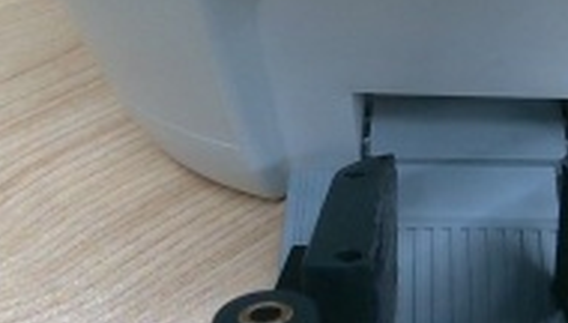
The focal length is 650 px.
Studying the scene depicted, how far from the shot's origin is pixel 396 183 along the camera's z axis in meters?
0.100

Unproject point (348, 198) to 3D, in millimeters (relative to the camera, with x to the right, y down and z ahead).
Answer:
(9, 5, 85)

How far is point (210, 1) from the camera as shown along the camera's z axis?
9.0 cm

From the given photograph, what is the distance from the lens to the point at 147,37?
103mm

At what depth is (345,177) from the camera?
0.300 feet

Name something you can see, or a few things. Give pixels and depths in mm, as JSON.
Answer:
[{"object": "ribbed grey pedal", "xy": [476, 300], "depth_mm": 94}]

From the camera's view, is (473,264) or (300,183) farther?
(300,183)

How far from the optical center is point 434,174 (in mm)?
108

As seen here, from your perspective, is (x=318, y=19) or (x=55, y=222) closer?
(x=318, y=19)

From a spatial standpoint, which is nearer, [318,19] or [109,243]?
[318,19]

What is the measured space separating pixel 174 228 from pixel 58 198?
0.027 metres

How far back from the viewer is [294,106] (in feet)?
0.370

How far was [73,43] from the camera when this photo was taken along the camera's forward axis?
0.177 metres

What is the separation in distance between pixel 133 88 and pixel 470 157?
60 mm

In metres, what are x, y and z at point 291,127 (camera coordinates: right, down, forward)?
(0.002, -0.006, 0.118)

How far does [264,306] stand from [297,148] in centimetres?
5.4

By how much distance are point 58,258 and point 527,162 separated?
92 mm

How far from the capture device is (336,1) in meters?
0.091
